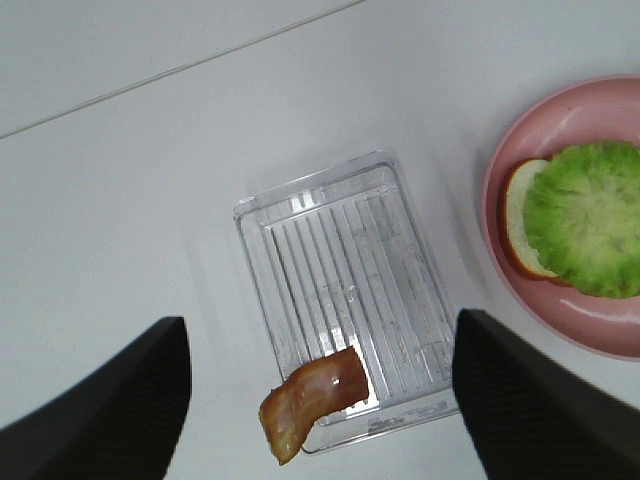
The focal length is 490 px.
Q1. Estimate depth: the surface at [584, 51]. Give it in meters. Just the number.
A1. 0.412

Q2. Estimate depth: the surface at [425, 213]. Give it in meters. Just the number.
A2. 0.415

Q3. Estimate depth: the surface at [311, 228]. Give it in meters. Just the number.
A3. 0.428

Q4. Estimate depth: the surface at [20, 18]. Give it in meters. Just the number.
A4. 0.506

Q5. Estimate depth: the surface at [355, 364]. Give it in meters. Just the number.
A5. 0.401

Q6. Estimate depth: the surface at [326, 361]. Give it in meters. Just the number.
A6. 0.407

